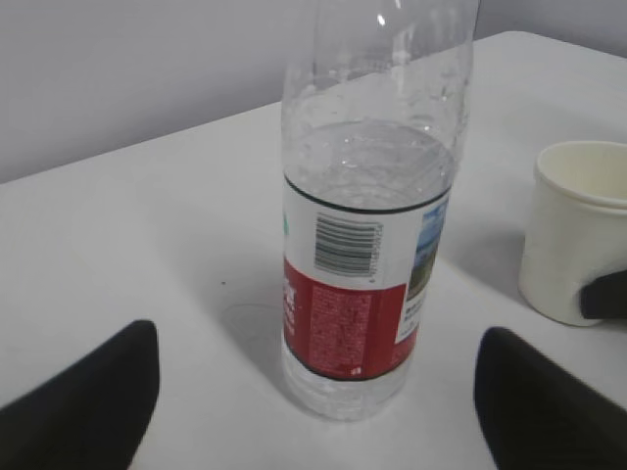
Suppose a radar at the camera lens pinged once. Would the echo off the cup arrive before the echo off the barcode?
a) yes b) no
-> b)
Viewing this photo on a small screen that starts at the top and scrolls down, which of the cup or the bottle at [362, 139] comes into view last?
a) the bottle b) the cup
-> b)
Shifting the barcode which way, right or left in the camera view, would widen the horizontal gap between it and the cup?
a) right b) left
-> b)
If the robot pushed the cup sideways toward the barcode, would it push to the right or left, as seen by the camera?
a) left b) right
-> a)
